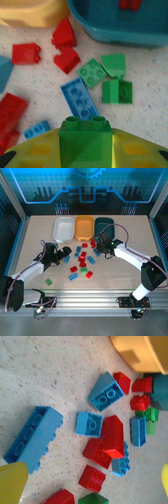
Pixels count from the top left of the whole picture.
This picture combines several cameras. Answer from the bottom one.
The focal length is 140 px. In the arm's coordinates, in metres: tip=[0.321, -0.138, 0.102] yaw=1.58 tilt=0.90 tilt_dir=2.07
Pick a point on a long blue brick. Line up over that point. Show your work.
Long blue brick: at (32, 437)
Where the gripper would land: (48, 450)
Error right in the picture ≈ -0.016 m
Error up in the picture ≈ 0.015 m
Picture right, in the arm's axes = (cos(yaw), sin(yaw)) = (cos(1.58), sin(1.58)) = (-0.009, 1.000)
Picture up, in the arm's axes = (-sin(yaw), cos(yaw)) = (-1.000, -0.009)
Move = error right × picture right + error up × picture up = -0.016 × (-0.009, 1.000) + 0.015 × (-1.000, -0.009) = (-0.015, -0.016) m
New position = tip + move = (0.321, -0.138) + (-0.015, -0.016) = (0.306, -0.154) m
Distance to move = √((-0.015)² + (-0.016)²) = 0.022 m
Lined up before the move (within 0.02 m)? 0.022 ≥ 0.02, so no
